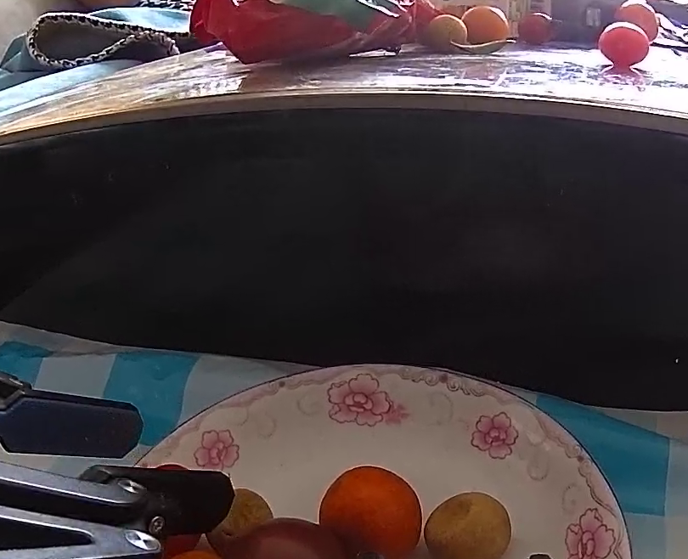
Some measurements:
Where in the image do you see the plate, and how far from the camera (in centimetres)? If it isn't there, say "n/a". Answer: (287, 428), 24.5 cm
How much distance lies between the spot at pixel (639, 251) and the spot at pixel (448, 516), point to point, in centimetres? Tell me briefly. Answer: Estimated: 11.8 cm.
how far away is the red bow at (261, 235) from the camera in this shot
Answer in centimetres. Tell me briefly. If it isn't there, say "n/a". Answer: n/a
